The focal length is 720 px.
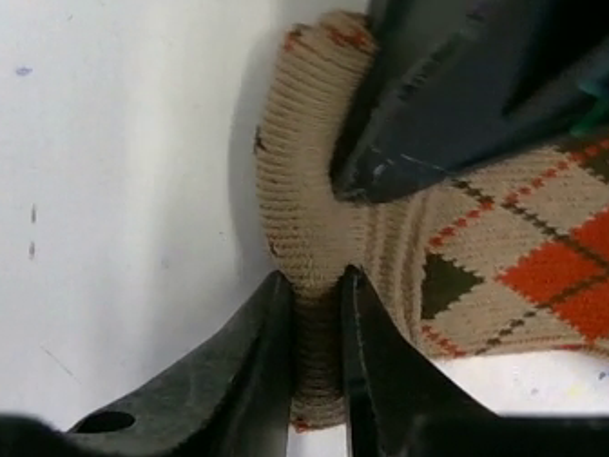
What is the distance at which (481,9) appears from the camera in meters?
0.089

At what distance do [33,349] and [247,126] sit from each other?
67mm

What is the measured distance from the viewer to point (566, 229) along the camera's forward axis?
0.525 feet

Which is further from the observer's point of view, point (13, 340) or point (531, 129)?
point (13, 340)

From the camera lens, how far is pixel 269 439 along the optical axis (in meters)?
0.107

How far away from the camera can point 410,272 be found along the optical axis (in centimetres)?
15.5

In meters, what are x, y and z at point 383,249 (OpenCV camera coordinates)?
(0.017, 0.004, 0.151)

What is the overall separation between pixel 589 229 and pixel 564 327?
0.025 meters

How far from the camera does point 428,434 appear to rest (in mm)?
34

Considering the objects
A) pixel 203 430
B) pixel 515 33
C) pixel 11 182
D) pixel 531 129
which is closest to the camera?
pixel 203 430

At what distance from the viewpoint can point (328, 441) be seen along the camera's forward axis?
0.596 ft

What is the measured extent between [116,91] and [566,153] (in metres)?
0.096

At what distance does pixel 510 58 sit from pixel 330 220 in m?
0.050

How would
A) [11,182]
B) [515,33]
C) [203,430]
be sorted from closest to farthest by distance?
1. [203,430]
2. [515,33]
3. [11,182]

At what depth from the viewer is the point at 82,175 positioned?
0.147 meters

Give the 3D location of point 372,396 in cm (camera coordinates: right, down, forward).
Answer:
(0.8, 2.0, 8.5)

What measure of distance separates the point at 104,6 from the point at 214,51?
0.073 feet

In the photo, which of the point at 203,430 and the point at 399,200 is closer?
the point at 203,430

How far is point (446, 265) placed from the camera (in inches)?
6.22

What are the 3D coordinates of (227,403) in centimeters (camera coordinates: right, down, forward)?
(-0.9, 2.0, 8.3)

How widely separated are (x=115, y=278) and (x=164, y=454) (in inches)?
4.08

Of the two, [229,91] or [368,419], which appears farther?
[229,91]

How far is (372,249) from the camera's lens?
0.149m
